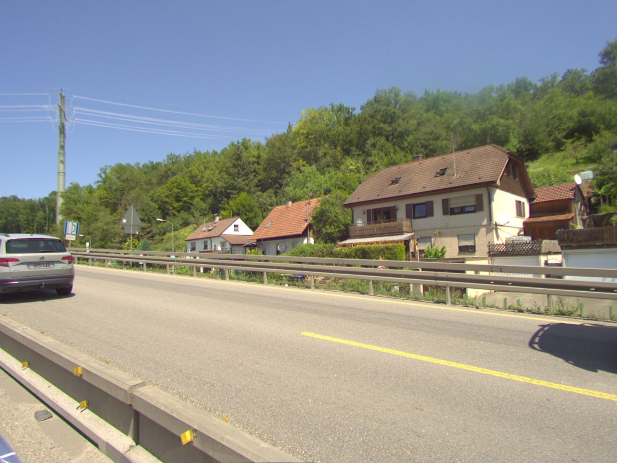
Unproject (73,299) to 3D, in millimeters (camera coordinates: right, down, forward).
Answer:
(-5797, 1634, 9119)

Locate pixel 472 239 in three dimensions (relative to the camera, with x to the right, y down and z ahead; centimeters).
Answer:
(1179, 53, 2866)

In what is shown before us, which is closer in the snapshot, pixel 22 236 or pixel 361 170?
pixel 22 236

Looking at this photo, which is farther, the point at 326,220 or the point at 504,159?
the point at 326,220

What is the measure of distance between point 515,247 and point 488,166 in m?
6.97

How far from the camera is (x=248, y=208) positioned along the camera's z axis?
69.8 metres

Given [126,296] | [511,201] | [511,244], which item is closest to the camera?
[126,296]

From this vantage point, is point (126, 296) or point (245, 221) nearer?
point (126, 296)

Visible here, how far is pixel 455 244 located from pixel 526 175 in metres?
9.51

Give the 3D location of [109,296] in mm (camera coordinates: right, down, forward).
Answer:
(-5139, 1635, 9583)

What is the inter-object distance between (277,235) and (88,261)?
36.2 meters

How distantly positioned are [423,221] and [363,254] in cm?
545

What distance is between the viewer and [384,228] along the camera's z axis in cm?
3176

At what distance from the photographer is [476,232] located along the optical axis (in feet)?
93.3

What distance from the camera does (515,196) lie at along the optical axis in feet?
104

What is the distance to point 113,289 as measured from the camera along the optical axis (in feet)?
36.5

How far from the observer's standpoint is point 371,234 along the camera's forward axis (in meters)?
32.5

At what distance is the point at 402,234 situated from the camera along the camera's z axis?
3068cm

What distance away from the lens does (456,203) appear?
29491 millimetres

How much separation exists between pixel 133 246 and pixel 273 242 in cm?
2740

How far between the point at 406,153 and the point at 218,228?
1302 inches

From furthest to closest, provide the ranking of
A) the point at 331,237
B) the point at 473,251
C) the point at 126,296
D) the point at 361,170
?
the point at 361,170, the point at 331,237, the point at 473,251, the point at 126,296

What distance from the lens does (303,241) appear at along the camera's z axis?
138 ft
